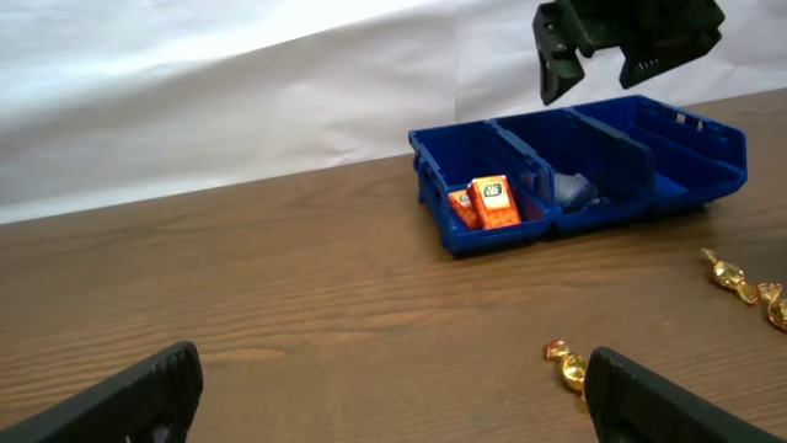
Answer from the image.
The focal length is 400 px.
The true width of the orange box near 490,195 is 3.8 cm.
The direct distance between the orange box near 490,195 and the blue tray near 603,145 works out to 14.2 cm.
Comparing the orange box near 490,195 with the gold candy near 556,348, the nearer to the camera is the gold candy.
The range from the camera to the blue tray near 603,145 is 42.2 cm.
